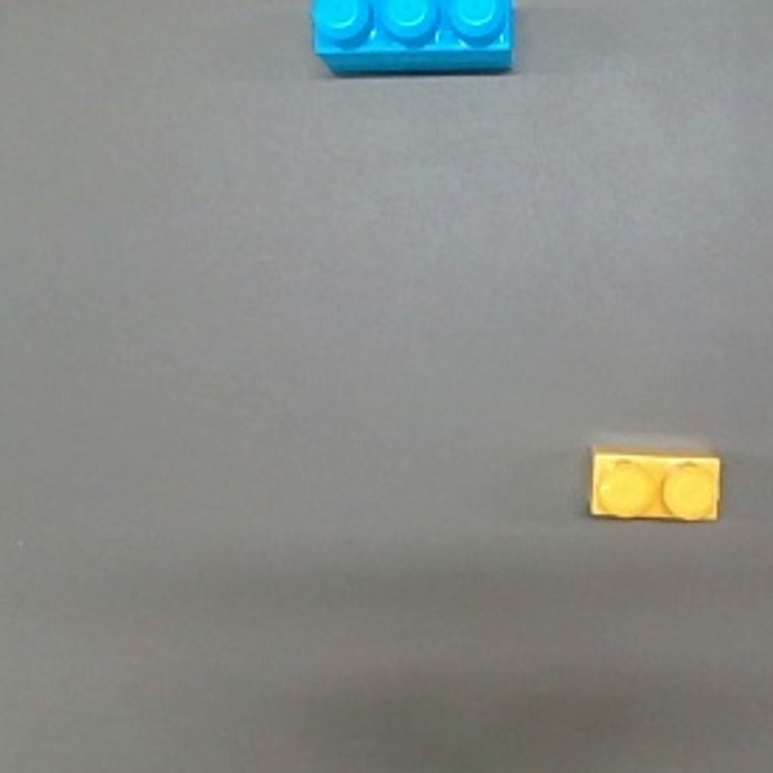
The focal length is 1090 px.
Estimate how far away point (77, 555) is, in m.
0.590
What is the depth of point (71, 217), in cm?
56.8
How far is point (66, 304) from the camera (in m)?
0.574
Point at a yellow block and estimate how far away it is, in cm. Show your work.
Location: (639, 484)
Endpoints: (591, 482), (718, 488)
Span in pixels = √((718 - 591)² + (488 - 482)²) = 127 px
True span ≈ 6.1 cm
Distance = focal length × true span / span in pixels = 1090 × 6.1 / 127 = 52.4 cm
